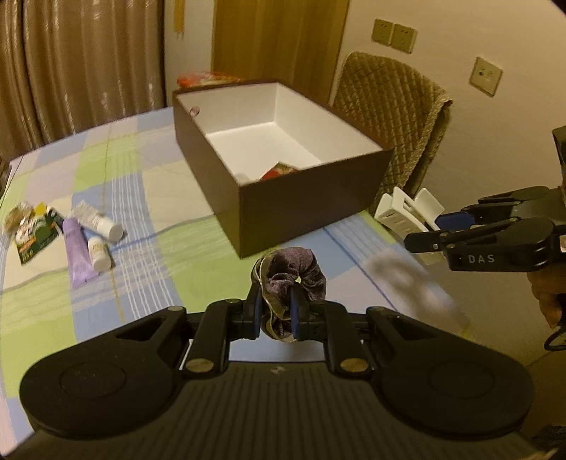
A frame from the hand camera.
The 3D distance between the white tube @ (x=97, y=221) and the small white bottle @ (x=97, y=251) comes to 55 millimeters.
A string stretched from the brown box @ (x=311, y=203) to the dark purple scrunchie @ (x=295, y=270) would measure 179 millimeters.
In this image, the depth of the purple tube @ (x=76, y=249) is roughly 272 millimeters.
The z-distance from the camera to the checked tablecloth @ (x=142, y=197) is 379 millimeters.
Along the camera's viewing axis, the brown box @ (x=311, y=203) is 317 millimeters out.
The distance between the lens and the spot at pixel (x=175, y=105) is 417 millimeters.
Measured from the camera, the white tube @ (x=97, y=221) is 304 millimeters away.
From the lens, the small white bottle @ (x=97, y=251) is about 272 millimeters away.
